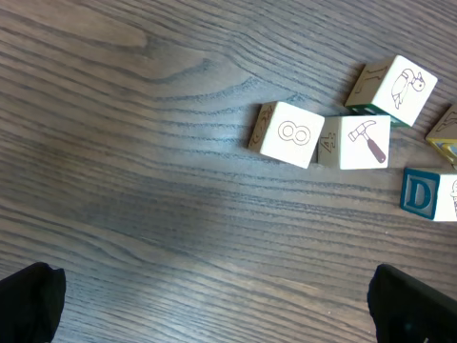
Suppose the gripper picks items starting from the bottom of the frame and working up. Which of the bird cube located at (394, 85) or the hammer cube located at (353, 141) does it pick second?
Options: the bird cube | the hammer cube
the bird cube

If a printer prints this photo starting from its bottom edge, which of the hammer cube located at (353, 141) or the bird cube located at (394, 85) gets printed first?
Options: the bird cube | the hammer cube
the hammer cube

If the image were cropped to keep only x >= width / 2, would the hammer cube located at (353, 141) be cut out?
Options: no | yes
no

